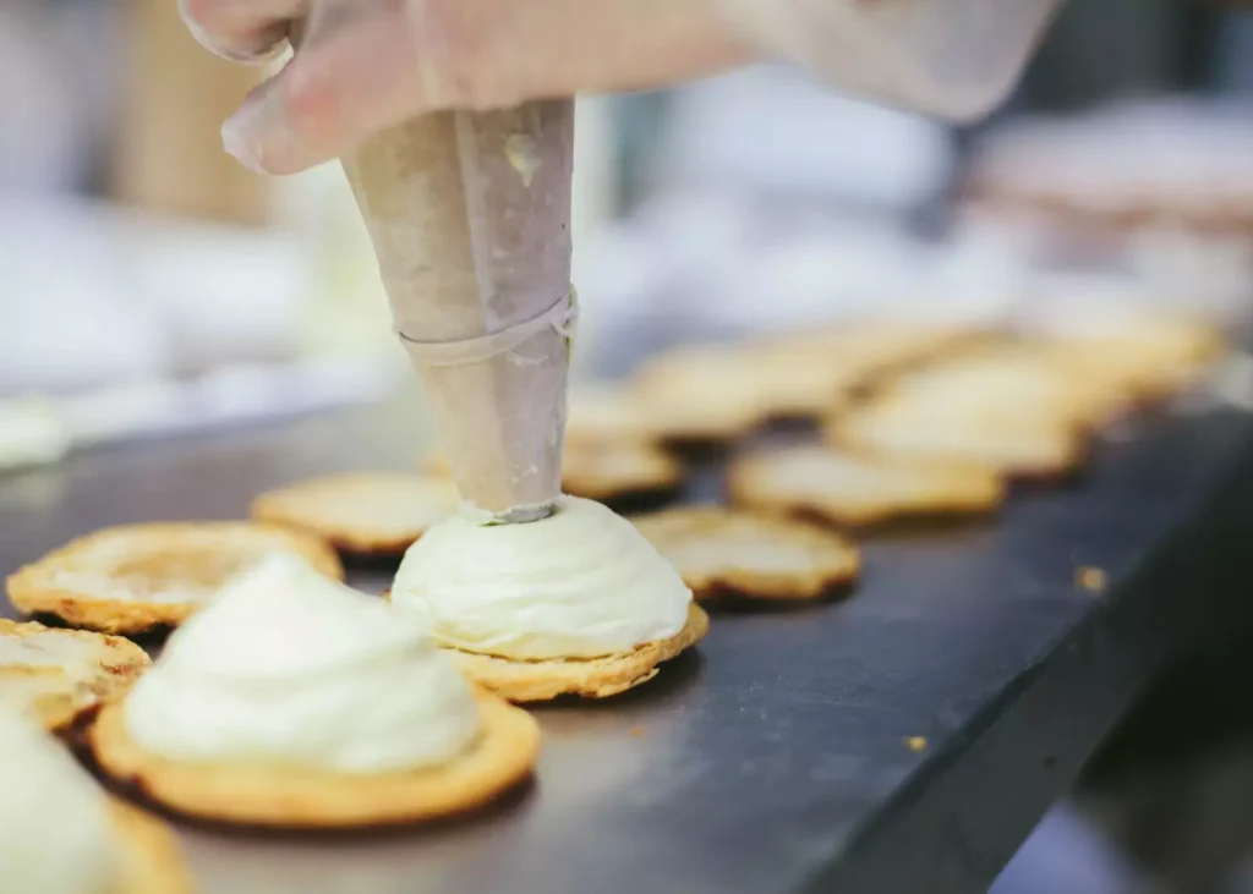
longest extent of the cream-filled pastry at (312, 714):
7cm
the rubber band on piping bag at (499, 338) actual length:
3cm
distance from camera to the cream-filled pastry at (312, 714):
35cm
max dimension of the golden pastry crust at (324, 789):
7cm
